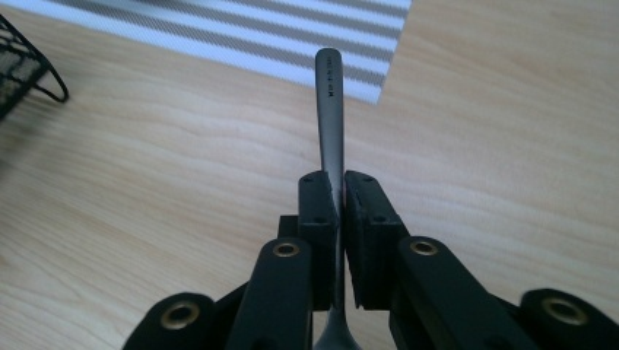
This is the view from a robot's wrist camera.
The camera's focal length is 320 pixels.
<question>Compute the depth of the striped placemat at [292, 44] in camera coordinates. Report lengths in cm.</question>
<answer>22.7 centimeters.</answer>
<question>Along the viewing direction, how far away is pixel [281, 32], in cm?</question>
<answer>23.2 centimeters.</answer>
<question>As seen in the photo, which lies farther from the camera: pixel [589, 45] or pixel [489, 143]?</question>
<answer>Pixel [589, 45].</answer>
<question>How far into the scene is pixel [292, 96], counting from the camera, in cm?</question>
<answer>20.9 centimeters.</answer>
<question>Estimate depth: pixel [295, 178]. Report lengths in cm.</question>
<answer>18.5 centimeters.</answer>
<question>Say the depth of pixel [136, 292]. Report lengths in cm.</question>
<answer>16.1 centimeters.</answer>
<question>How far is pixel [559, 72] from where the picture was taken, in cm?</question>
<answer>21.2 centimeters.</answer>
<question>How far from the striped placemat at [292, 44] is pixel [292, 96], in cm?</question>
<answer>4.6 centimeters.</answer>
